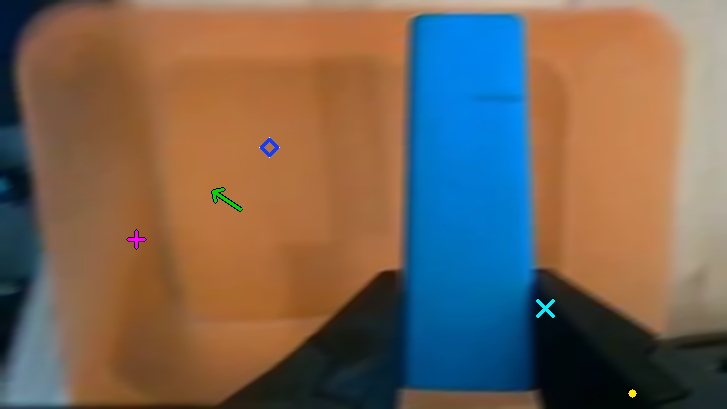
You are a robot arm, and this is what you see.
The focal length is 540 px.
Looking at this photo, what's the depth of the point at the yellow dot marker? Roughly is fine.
6 cm
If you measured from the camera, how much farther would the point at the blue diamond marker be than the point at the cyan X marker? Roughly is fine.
13 cm
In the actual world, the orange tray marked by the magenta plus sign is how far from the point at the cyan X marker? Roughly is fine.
17 cm
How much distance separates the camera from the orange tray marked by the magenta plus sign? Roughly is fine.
21 cm
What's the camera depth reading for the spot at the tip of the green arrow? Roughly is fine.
23 cm
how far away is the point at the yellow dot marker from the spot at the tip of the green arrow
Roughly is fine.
19 cm
